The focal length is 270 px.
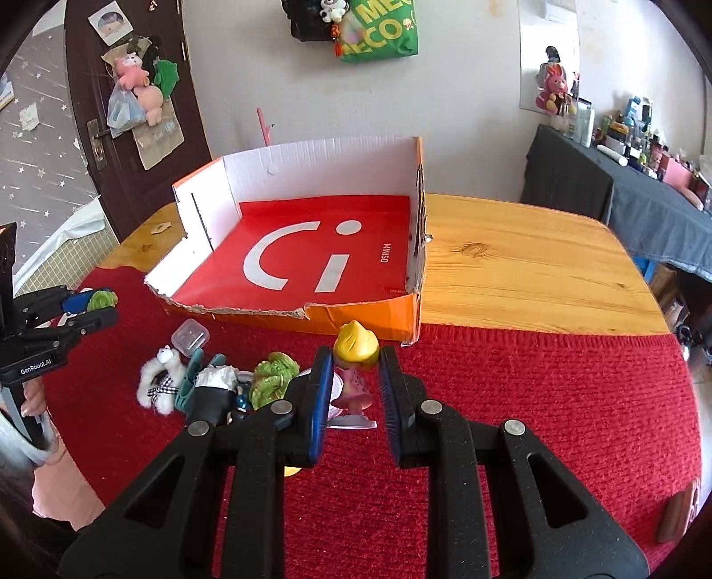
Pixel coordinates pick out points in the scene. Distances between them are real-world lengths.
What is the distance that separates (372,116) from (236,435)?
132.9cm

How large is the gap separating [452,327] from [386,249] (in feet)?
0.398

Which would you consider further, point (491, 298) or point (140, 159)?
point (140, 159)

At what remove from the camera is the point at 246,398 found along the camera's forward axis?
17.2 centimetres

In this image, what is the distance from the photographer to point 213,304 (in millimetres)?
260

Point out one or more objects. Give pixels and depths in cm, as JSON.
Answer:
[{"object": "yellow-haired figurine", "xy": [354, 361], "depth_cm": 11.2}]

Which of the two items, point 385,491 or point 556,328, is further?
point 556,328

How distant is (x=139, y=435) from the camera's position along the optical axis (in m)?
0.156

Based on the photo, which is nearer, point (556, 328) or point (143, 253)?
point (556, 328)

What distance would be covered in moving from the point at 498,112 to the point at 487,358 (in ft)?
3.933

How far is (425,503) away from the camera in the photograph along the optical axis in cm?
12.1

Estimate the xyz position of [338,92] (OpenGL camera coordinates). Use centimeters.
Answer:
(-6.8, 89.2, -105.7)

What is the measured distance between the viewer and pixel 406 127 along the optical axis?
109.8 centimetres

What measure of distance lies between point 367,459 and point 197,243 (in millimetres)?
318

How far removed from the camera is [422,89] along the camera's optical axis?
0.946 m

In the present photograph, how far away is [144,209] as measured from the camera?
3.633 ft

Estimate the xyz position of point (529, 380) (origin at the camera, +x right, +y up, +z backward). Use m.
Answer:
(0.134, -0.073, -0.169)

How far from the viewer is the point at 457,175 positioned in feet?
3.889
